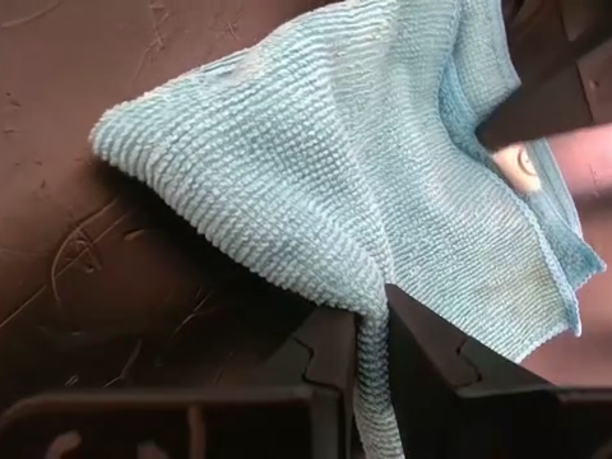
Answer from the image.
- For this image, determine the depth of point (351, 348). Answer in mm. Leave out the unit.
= 74
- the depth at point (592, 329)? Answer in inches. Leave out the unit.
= 8.7
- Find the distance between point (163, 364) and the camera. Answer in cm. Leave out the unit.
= 10.7
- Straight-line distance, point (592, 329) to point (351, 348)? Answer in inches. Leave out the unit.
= 8.4
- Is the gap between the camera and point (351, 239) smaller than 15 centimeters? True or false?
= True
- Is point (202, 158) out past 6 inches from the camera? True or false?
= False
